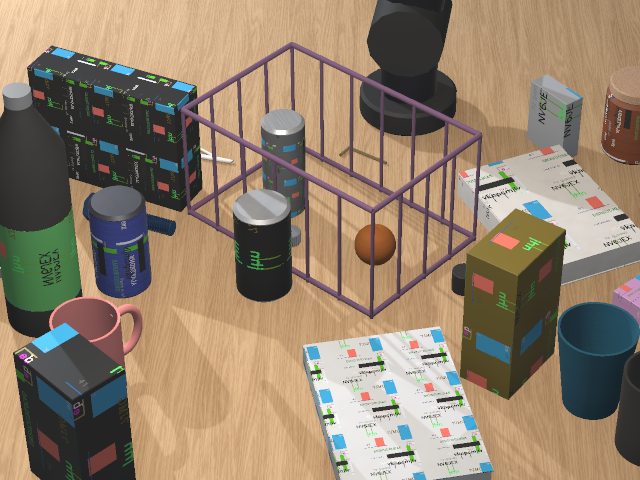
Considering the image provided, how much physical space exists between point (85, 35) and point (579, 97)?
2.395 ft

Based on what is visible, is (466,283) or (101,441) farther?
(466,283)

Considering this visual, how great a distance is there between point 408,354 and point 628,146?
0.482 meters

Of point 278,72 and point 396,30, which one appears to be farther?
point 278,72

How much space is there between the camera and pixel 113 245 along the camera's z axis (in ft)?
6.839

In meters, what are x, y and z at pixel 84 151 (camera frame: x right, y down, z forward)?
(-0.295, -0.111, 2.283)

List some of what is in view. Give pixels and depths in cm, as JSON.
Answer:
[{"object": "box", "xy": [119, 124], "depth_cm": 222.7}]

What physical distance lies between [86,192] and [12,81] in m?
0.283

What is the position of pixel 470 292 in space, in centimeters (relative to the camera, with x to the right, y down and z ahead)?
(16.1, 5.6, 194.7)

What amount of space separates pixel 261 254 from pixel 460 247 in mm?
263

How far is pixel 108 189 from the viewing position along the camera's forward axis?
2.103 m

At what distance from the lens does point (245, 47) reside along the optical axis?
2.563 m

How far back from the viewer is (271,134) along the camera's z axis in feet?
7.137

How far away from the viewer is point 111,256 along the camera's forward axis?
2.095m

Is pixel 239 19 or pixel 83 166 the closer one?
pixel 83 166

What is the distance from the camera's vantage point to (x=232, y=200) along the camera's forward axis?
7.500 feet

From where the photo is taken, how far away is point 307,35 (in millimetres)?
2586

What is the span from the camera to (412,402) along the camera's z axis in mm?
1961
